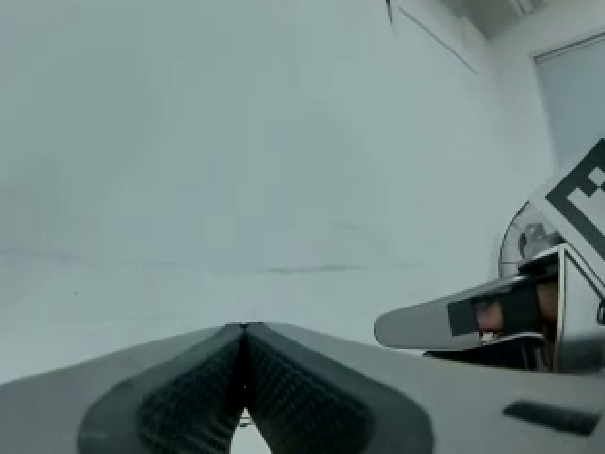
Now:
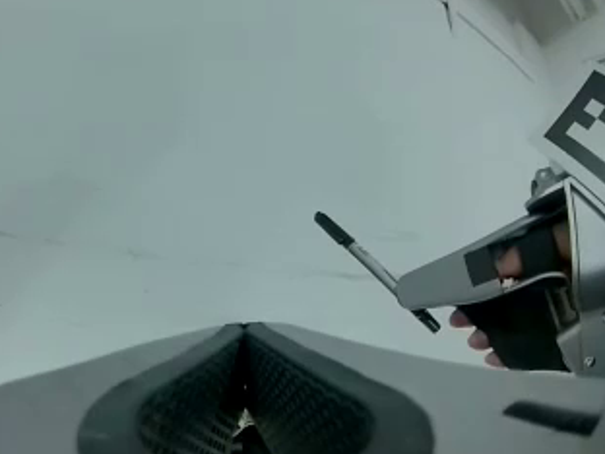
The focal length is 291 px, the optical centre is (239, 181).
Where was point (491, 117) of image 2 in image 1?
[432, 109]
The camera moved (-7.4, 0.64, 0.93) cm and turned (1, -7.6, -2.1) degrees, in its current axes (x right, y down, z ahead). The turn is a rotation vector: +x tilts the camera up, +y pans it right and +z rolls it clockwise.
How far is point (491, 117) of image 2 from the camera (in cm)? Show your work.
Same point in image 1: (432, 109)
Lens distortion: too large to triangulate
Estimated depth ~ 101.1 cm
